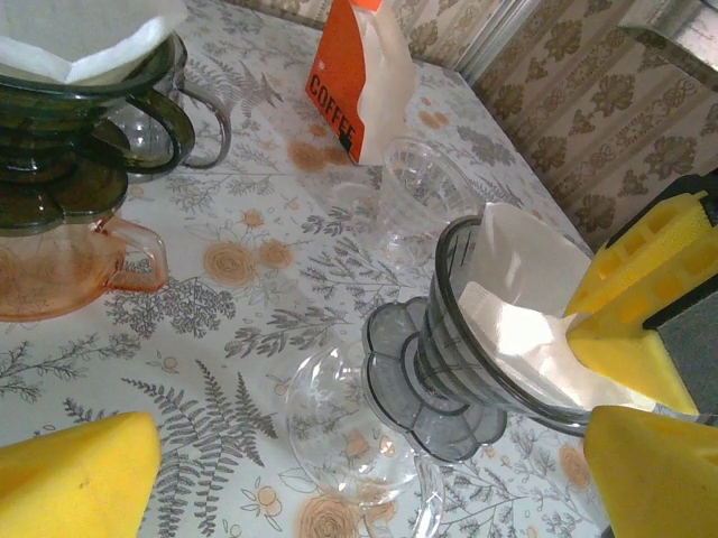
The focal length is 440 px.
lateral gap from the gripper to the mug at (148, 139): left 153 millimeters
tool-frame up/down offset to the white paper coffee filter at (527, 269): down 24 millimeters
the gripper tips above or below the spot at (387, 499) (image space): above
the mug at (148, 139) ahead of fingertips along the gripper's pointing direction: 244 millimeters
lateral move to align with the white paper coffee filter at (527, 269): right 81 millimeters
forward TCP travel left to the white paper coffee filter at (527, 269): 129 millimeters
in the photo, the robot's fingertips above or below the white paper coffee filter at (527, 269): below
